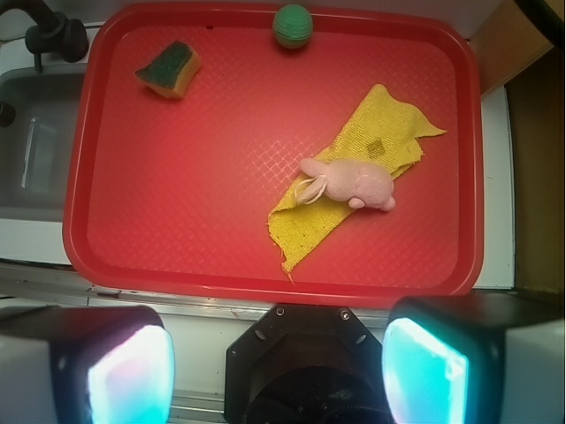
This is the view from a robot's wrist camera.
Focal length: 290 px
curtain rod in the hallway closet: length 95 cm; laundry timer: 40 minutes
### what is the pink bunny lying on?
the yellow cloth

### I'm checking: the cloth at <361, 132> further than 10 cm from the camera? Write 1 for yes and 0 for no.
1

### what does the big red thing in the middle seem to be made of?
it looks like it's made of hard, textured plastic.

### Estimate the distance between the camera and the spot at pixel <439, 274>.
28.5 cm

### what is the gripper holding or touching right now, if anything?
nothing, it looks empty

### Please report the distance between the lens and the spot at pixel <34, 223>.
30.0 cm

### Let me check the distance from the spot at pixel <179, 124> to the cloth at <361, 132>.
18.5 cm

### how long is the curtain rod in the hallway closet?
the curtain rod is 95 cm long.

